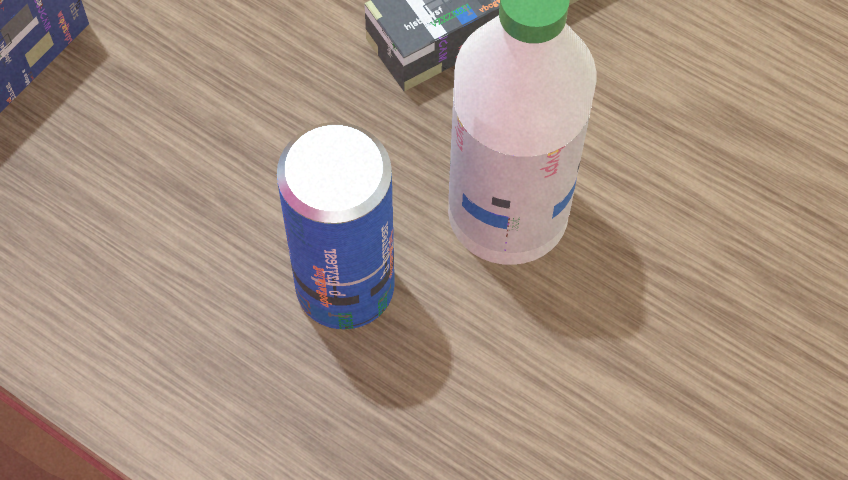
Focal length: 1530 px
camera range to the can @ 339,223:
69.4 cm
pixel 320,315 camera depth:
79.6 cm
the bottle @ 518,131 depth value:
70.1 cm
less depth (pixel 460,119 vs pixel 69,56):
pixel 460,119
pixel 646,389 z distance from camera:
79.7 cm
